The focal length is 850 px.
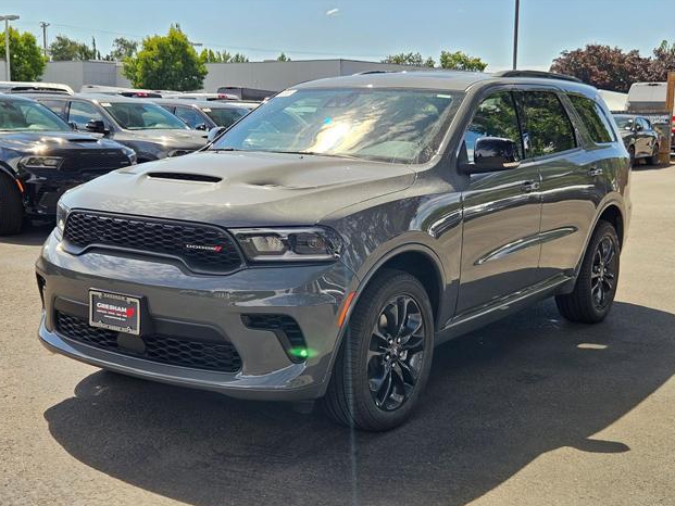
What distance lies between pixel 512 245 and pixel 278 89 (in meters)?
64.5

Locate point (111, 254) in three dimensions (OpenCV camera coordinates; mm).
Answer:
(-1052, 8, 3942)

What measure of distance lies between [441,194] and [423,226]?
11.6 inches

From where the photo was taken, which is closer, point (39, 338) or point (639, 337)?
point (39, 338)

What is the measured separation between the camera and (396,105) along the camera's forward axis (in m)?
5.06

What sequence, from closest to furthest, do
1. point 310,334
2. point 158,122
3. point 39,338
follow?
point 310,334 → point 39,338 → point 158,122

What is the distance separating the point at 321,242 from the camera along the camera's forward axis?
12.3 feet

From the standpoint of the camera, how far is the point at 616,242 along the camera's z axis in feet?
22.0

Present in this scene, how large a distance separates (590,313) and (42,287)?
159 inches

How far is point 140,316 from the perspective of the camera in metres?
3.75

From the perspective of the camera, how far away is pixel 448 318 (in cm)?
464

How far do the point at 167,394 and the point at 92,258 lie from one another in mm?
1032

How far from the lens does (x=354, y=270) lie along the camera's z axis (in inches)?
150

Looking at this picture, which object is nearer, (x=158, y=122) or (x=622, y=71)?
(x=158, y=122)

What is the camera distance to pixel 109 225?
399 cm

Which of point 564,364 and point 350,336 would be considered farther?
point 564,364

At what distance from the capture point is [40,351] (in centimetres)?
540

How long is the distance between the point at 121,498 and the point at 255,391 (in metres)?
0.70

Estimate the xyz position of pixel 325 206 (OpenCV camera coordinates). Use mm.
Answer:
(-55, -211, 3869)

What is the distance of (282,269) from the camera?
3.66m

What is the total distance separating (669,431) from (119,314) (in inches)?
112

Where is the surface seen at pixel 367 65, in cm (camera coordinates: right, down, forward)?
(234, -1441, 6521)

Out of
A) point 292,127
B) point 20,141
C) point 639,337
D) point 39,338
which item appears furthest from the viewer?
point 20,141
